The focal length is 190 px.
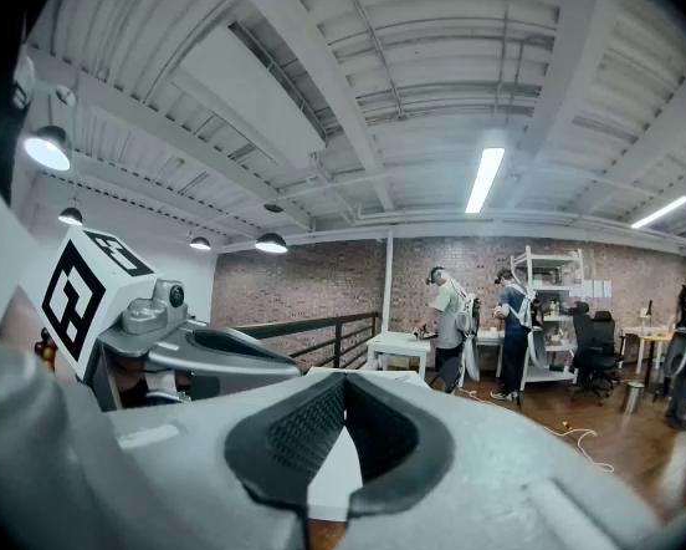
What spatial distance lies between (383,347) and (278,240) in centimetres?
216.2

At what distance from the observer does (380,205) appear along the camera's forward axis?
3.411 metres

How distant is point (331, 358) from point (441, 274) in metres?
1.522

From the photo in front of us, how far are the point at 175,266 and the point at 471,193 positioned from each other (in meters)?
6.629

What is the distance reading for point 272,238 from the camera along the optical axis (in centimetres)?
275.5

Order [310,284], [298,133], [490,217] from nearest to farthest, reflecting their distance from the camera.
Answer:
1. [298,133]
2. [490,217]
3. [310,284]

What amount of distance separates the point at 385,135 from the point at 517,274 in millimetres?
2831

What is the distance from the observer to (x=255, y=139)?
1603 mm

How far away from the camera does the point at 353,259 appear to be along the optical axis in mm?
3663

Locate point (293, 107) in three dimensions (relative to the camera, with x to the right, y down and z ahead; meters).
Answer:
(-0.405, -1.372, 1.219)

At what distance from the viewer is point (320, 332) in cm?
373.9

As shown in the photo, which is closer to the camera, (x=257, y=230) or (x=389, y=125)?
(x=389, y=125)

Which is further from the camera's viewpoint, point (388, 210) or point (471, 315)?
point (388, 210)

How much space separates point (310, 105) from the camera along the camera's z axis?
1466 mm

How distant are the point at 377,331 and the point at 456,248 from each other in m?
2.027

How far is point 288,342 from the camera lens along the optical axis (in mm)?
4008

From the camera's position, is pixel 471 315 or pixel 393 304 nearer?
pixel 471 315

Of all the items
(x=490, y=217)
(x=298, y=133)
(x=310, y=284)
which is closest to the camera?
(x=298, y=133)

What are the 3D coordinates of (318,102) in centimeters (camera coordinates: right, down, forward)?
(-23.8, -166.5, 143.7)

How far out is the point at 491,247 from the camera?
8.634 ft

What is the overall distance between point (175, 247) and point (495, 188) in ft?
23.856

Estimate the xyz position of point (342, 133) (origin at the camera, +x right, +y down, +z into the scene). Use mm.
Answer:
(-11, -1597, 1837)

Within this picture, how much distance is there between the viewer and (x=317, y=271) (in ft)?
12.940
